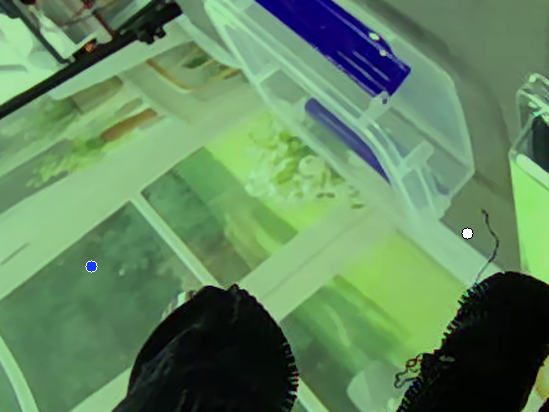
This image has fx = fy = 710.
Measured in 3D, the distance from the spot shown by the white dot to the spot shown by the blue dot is 0.449m.
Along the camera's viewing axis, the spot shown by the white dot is 0.634m out.
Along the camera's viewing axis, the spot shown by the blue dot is 0.886m out.
